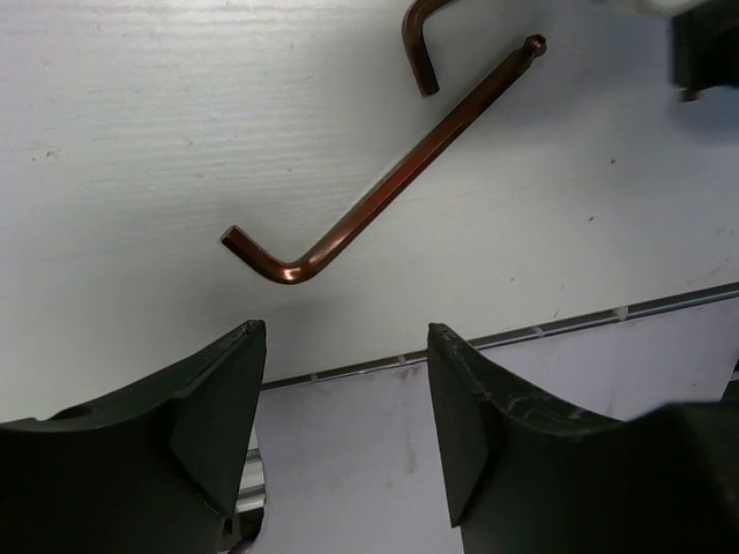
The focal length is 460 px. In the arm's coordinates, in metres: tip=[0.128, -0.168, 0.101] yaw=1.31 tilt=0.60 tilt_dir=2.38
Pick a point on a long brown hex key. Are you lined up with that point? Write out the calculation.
Long brown hex key: at (296, 271)
Going straight down, the gripper lands at: (295, 252)
Error right in the image ≈ -0.001 m
Error up in the image ≈ -0.009 m
Image right, in the arm's axes = (cos(yaw), sin(yaw)) = (cos(1.31), sin(1.31)) = (0.258, 0.966)
Image up, in the arm's axes = (-sin(yaw), cos(yaw)) = (-0.966, 0.258)
Move = error right · image right + error up · image up = -0.001 · (0.258, 0.966) + (-0.009) · (-0.966, 0.258) = (0.008, -0.003) m
Target = tip + move = (0.128, -0.168) + (0.008, -0.003) = (0.136, -0.171) m
Distance to move = √(0.008² + (-0.003)²) = 0.009 m
Lined up (within 0.02 m)? 0.009 < 0.02, so yes
